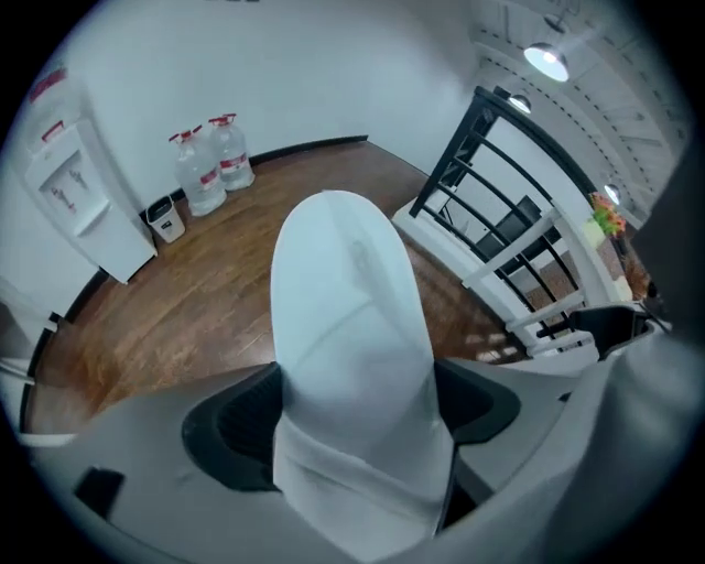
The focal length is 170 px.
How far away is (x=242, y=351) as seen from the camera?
1.933ft

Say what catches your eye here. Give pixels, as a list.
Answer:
- slipper (347, 321)

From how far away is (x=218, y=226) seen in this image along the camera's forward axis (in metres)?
0.85

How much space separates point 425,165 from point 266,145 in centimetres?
195.4

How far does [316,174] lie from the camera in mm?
1328

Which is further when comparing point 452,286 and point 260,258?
point 452,286

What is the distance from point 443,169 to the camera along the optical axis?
816mm

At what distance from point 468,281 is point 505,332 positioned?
1.632 ft

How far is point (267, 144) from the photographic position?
1195 millimetres

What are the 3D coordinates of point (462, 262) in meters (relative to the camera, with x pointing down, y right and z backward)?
(-0.127, 0.743, -1.038)

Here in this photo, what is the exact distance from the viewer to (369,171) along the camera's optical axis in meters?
1.57

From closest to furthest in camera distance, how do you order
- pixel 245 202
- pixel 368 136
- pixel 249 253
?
pixel 249 253 → pixel 245 202 → pixel 368 136

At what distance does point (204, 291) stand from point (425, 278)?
1255mm

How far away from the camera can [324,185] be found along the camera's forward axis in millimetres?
1263

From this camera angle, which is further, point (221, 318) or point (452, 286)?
point (452, 286)

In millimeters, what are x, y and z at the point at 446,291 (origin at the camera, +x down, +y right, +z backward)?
(69, 600, -1010)

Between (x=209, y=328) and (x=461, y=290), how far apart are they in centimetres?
146.7

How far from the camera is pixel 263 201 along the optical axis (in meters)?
1.03
